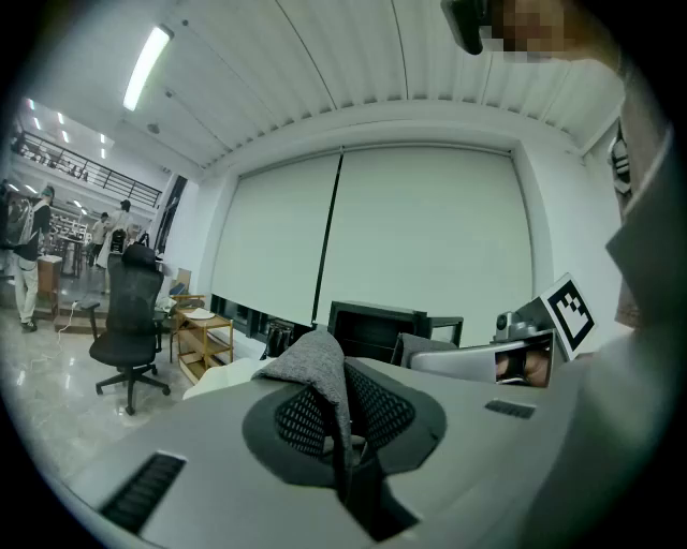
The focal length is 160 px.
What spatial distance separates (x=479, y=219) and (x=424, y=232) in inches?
18.41

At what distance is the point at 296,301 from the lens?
139.3 cm

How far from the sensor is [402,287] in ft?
3.74

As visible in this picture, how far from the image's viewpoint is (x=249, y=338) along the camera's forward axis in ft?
5.22

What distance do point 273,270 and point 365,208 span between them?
1051mm

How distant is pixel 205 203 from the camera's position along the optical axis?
1.96m

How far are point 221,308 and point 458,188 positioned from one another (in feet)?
10.39

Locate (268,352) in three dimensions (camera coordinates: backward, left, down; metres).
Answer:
(-1.293, 0.672, 0.692)

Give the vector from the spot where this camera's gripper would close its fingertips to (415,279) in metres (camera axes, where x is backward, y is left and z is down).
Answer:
(-1.009, -0.511, -0.021)

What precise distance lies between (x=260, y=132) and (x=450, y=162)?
2218mm

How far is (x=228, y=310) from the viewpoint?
82.52 inches

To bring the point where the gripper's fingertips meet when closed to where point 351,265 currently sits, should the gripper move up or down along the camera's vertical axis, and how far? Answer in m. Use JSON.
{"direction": "up", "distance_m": 0.130}

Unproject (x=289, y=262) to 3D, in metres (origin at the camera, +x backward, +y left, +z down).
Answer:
(-1.479, 0.517, -0.121)

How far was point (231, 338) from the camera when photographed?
1122 mm

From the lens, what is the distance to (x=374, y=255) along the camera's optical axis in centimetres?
123.9

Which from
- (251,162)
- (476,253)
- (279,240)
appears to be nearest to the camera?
(476,253)

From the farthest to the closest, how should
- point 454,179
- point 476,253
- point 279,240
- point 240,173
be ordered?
point 240,173 > point 279,240 > point 454,179 > point 476,253

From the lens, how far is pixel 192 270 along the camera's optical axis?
1799 mm

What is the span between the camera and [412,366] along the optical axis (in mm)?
130

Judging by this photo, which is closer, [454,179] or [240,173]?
[454,179]

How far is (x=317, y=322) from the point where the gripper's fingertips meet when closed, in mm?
1271

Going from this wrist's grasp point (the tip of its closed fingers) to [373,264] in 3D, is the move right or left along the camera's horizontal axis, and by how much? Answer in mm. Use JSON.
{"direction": "right", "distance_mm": 213}

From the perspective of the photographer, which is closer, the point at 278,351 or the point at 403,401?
the point at 403,401

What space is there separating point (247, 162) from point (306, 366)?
8.607 ft

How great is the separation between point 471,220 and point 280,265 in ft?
5.57

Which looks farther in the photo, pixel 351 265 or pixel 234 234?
pixel 234 234

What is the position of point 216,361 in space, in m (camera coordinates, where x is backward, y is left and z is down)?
(-1.312, 1.334, 0.910)
